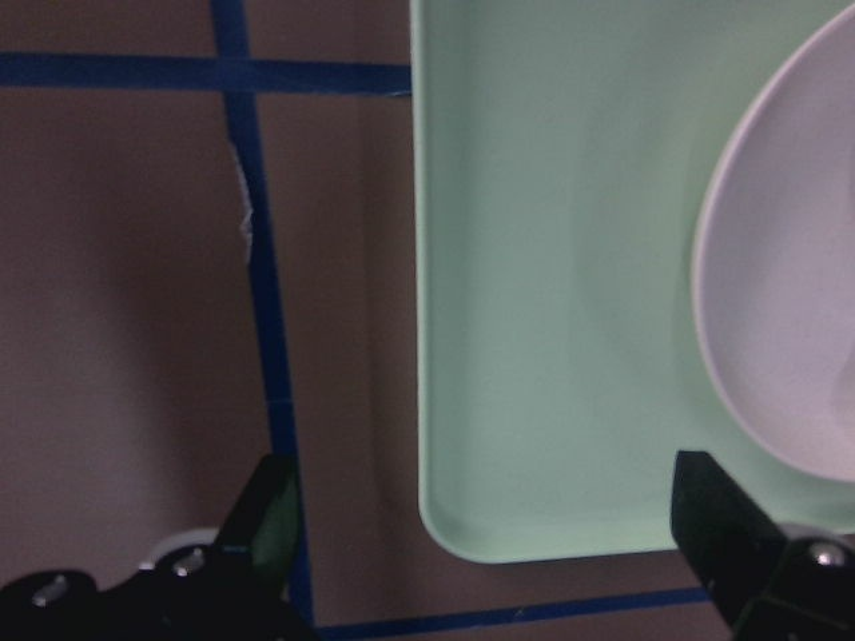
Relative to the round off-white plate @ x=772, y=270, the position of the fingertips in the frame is lower.
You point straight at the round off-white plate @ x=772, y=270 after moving 117 millimeters right and 39 millimeters up.
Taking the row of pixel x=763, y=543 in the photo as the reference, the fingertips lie above it.
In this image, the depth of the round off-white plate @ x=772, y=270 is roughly 243 millimeters.
